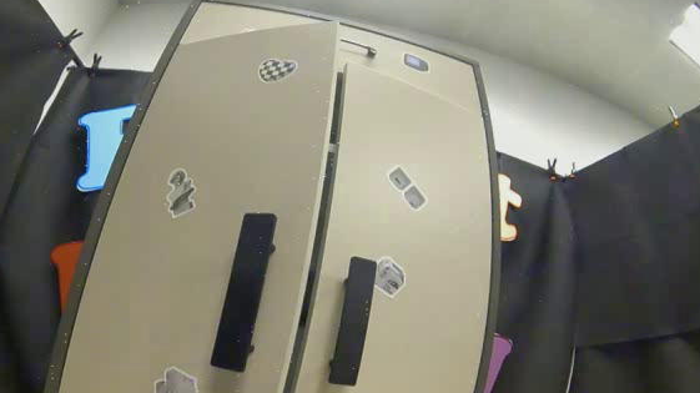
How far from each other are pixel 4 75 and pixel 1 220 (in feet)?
1.583

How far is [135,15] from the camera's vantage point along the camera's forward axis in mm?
2169

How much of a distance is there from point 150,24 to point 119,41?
24.4cm

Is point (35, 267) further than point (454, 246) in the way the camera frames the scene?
Yes

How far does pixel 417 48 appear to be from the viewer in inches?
26.72

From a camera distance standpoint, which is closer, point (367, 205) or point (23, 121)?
point (367, 205)

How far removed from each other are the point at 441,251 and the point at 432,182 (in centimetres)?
8.9

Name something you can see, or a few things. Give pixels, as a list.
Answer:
- cabinet (267, 303)

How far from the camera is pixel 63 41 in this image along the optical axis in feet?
3.503

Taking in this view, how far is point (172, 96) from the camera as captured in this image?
18.28 inches

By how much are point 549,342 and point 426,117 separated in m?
0.973

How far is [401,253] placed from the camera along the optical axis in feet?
1.335

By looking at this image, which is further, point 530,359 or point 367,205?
point 530,359

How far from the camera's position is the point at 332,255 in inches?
14.55

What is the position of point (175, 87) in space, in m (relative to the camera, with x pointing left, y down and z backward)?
(0.213, -0.168, -0.473)

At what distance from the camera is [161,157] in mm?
415

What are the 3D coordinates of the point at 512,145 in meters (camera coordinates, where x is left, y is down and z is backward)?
(-0.894, -0.338, -2.057)

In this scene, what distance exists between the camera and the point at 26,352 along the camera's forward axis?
2.293 feet
